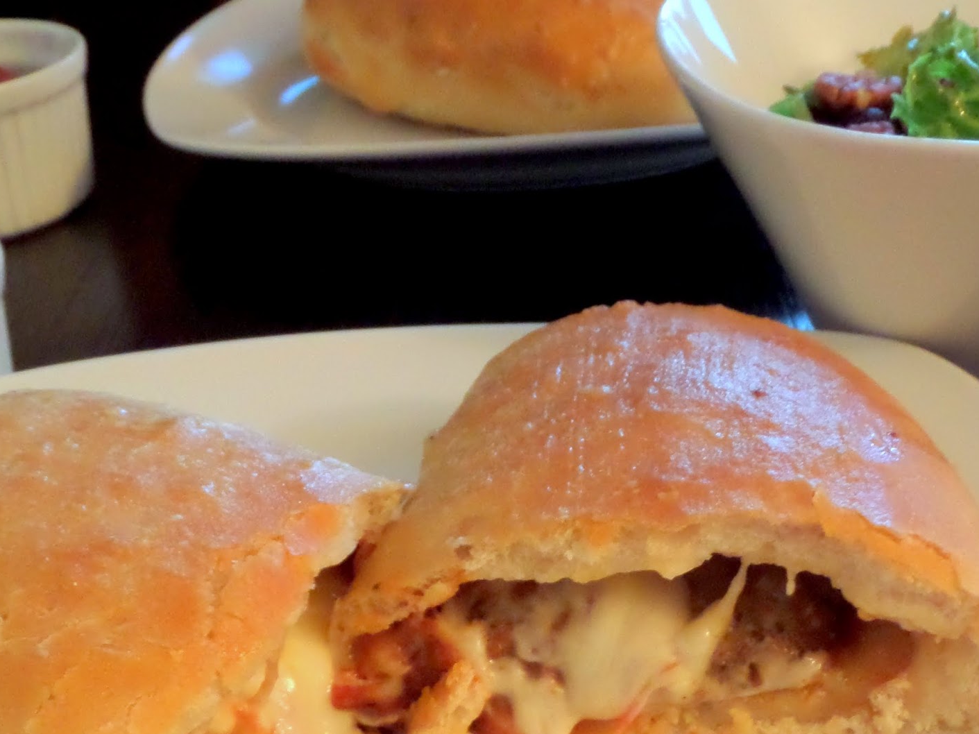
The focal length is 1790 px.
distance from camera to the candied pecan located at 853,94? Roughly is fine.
Approximately 0.50 m.

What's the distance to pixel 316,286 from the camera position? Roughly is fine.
Approximately 0.61 m.

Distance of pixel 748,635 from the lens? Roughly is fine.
Approximately 0.43 m.

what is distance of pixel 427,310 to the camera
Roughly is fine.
Approximately 0.59 m.

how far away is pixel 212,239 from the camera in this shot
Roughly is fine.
Approximately 0.64 m.

